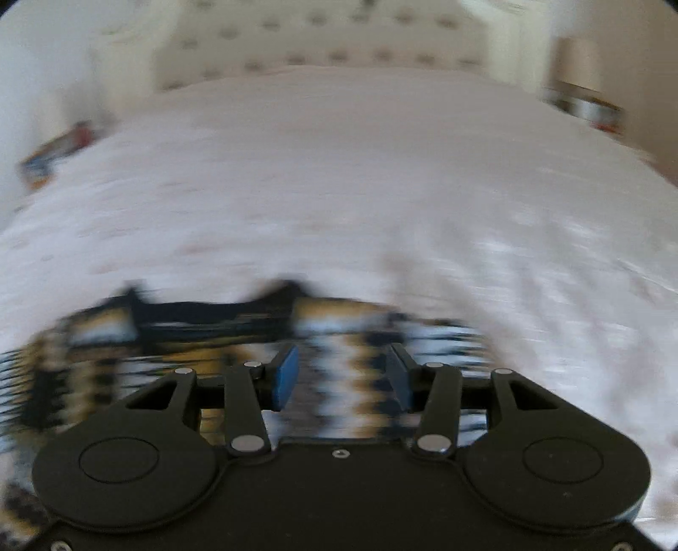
larger camera distance the surface at (488,46) or the surface at (105,338):
The surface at (488,46).
the surface at (224,272) distance from lens:
0.286 metres.
the surface at (224,272) distance from the surface at (137,162):
0.479 metres.
farther one between the surface at (245,157) and the surface at (364,204):
The surface at (245,157).
the surface at (137,162) depth beyond the surface at (258,194):
0.147 metres.
distance between the surface at (258,194) and the surface at (488,46):
1.101 metres.
